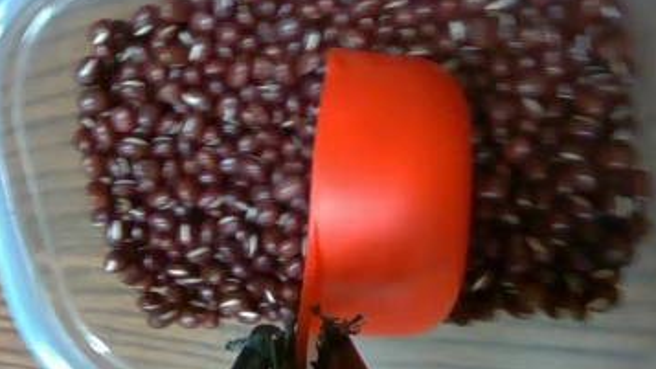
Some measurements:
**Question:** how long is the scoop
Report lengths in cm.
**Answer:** ~5.9 cm.

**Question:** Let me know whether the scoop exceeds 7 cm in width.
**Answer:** No.

